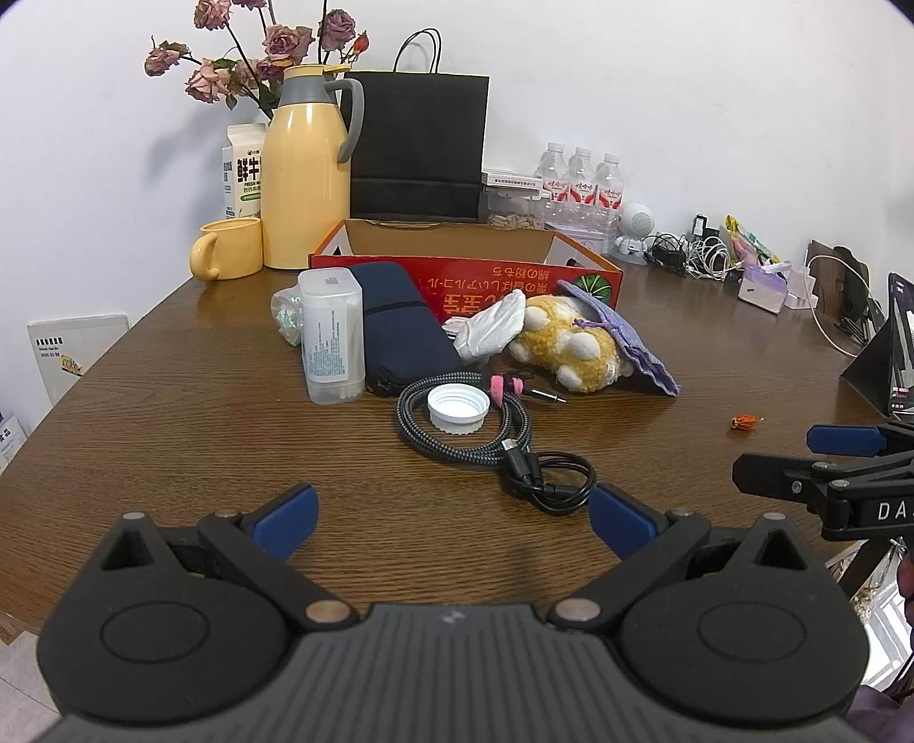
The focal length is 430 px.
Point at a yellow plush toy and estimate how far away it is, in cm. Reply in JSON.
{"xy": [585, 359], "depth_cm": 31.2}
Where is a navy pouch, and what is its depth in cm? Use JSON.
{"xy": [407, 347], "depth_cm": 31.8}
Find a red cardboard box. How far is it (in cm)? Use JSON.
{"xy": [461, 267], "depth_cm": 40.7}
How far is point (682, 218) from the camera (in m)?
0.88
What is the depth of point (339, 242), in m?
0.53
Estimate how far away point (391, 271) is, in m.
0.37
